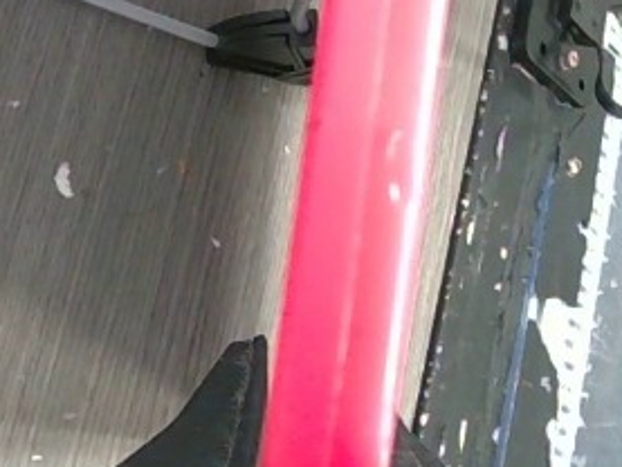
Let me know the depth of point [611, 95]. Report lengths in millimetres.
around 533 mm
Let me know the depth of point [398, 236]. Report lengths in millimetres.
around 63 mm
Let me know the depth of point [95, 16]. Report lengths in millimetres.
around 304 mm
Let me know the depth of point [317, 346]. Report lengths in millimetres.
around 62 mm
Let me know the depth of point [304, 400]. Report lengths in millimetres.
around 62 mm
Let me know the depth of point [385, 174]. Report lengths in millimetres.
around 63 mm
